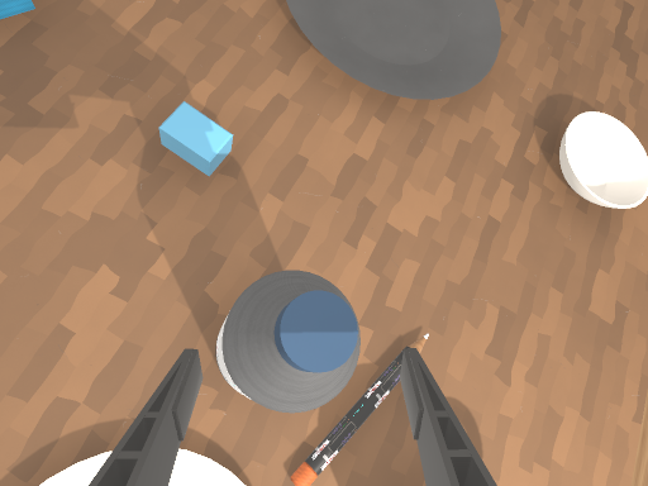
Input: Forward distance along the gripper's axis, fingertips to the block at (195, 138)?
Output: approximately 0.19 metres
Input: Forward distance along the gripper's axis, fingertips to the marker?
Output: approximately 0.08 metres
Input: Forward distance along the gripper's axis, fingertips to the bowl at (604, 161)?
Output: approximately 0.30 metres
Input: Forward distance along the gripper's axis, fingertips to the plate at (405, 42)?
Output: approximately 0.33 metres
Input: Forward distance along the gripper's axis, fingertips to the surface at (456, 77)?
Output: approximately 0.31 metres
